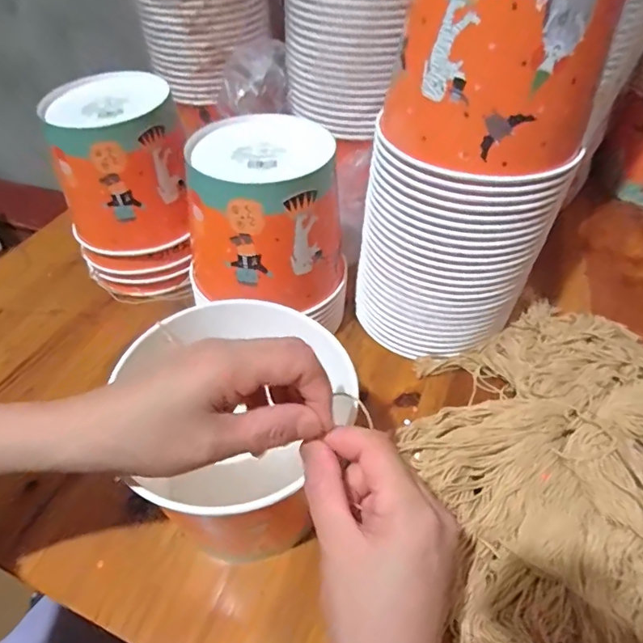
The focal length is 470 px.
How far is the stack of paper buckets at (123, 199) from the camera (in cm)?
54.0
